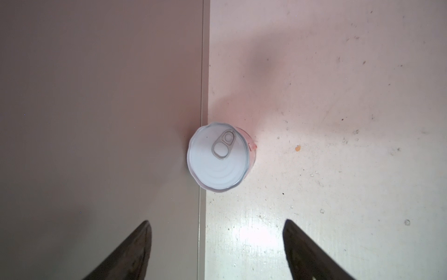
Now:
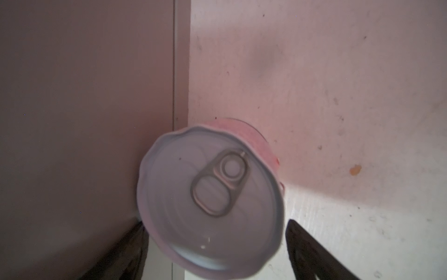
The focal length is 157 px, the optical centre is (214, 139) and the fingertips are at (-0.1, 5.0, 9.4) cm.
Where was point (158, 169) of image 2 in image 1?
[198, 142]
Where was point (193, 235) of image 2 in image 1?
[212, 168]
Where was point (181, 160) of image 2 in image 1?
[207, 137]
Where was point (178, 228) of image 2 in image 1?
[205, 167]
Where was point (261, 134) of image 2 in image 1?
[247, 133]
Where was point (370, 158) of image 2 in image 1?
[303, 140]
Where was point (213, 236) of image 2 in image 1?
[221, 169]
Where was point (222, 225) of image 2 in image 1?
[224, 162]
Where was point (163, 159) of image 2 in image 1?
[200, 138]
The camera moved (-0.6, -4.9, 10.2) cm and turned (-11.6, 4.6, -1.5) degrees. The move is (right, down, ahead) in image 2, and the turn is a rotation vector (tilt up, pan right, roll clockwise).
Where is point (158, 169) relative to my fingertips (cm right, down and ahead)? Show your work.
Same point in image 1: (198, 142)
Lens distortion: small
Without the rotation = (198, 142) rotated by (11.6, -4.6, 1.5) degrees = (185, 109)
Disparity in y = 109 - 169 = -60 px
Pixels from centre = 109 - 139 = -30 px
Depth = (focal length × move down - pixels from centre × move ahead) / disparity = (157 × (-4.9) - (-30) × 10.2) / (-60) = (-769.3 - (-306)) / (-60) = -463.3 / (-60) = 7.7 cm
Right of the camera = (x - centre x) × depth / focal length = (158 - 214) × 7.7 / 157 = -2.7 cm
Down from the camera = (y - centre y) × depth / focal length = (169 - 139) × 7.7 / 157 = 1.5 cm
From the fingertips = (right, down, depth) - fingertips = (-2.7, 1.5, 7.7) - (-0.1, 5.0, 9.4) = (-2.6, -3.5, -1.7) cm
Between the fingers? no
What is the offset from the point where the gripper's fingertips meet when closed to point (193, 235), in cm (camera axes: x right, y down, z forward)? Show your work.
Same point in image 1: (212, 168)
Lens distortion: small
Without the rotation = (212, 168) rotated by (11.6, -4.6, 1.5) degrees = (199, 136)
Disparity in y = 136 - 235 = -99 px
Pixels from centre = 136 - 139 = -3 px
Depth = (focal length × move down - pixels from centre × move ahead) / disparity = (157 × (-4.9) - (-3) × 10.2) / (-99) = (-769.3 - (-30.6)) / (-99) = -738.7 / (-99) = 7.5 cm
Right of the camera ≈ -1.0 cm
Down from the camera ≈ 4.2 cm
From the fingertips = (right, down, depth) - fingertips = (-1.0, 4.2, 7.5) - (-0.1, 5.0, 9.4) = (-0.9, -0.8, -1.9) cm
Between the fingers? maybe
